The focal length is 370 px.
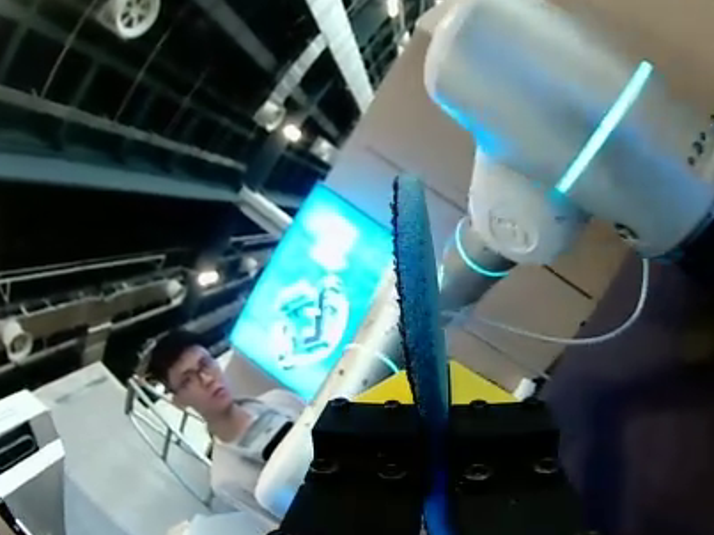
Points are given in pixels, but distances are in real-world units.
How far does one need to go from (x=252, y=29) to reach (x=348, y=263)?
556.5 cm

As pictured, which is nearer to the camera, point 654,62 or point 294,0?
point 654,62

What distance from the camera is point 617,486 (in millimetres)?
471

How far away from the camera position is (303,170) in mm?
7327

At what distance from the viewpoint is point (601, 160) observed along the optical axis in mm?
148

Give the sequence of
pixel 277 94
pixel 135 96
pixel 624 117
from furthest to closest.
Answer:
pixel 277 94, pixel 135 96, pixel 624 117

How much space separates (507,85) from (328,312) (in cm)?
176.4

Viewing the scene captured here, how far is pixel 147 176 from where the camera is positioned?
5.389m

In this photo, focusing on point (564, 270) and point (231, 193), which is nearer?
point (564, 270)

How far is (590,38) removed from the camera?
0.438 feet

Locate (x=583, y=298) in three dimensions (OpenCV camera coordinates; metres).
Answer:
(1.318, 0.214, 1.909)

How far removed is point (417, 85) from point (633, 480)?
72.38 inches

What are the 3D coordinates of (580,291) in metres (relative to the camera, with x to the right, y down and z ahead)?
(1.287, 0.168, 1.902)

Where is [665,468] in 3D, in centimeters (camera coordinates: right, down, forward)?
(47.0, 35.9, 39.0)

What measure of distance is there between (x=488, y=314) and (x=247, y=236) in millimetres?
6363

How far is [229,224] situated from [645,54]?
7413mm

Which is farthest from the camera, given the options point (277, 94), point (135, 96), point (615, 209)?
point (277, 94)

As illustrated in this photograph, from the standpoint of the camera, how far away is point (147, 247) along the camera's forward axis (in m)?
6.379

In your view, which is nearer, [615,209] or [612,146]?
[612,146]

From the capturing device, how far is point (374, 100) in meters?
1.834

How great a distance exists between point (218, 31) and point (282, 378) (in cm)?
537.1

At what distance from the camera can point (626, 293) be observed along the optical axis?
781 mm

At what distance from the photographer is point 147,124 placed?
5029 millimetres
